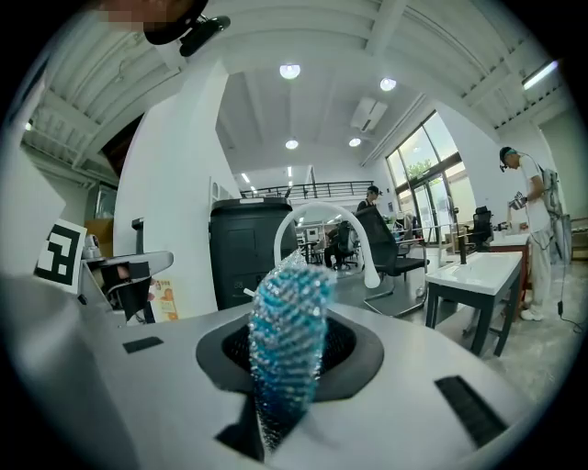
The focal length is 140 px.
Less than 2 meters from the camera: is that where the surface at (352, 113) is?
no

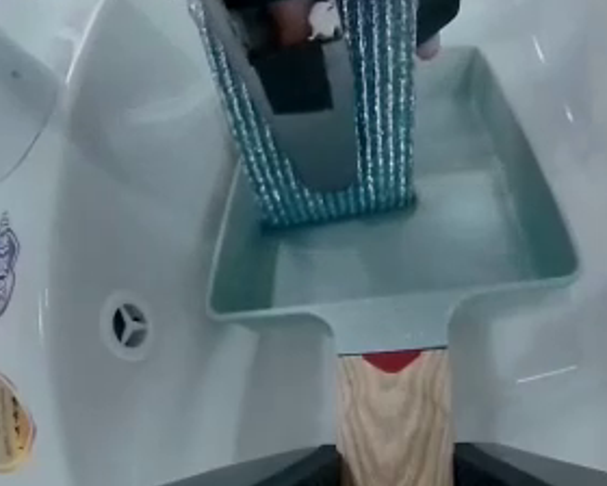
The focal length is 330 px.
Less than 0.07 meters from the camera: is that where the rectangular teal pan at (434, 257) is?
no

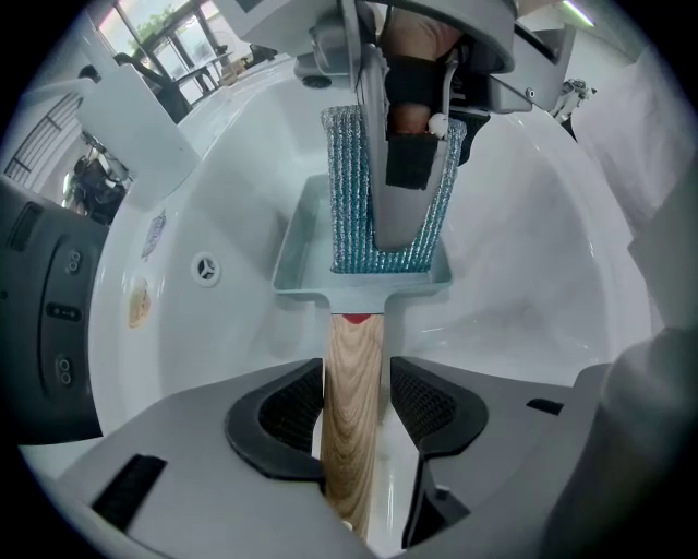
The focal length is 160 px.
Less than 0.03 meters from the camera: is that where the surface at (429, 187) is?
no

